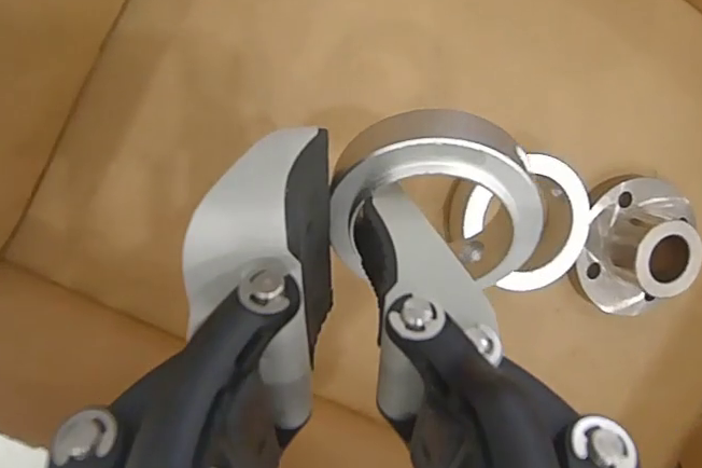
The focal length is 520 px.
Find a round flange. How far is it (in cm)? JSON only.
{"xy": [643, 251], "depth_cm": 18.0}
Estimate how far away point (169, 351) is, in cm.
16.9
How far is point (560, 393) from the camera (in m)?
0.209
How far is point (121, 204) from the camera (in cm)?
16.6
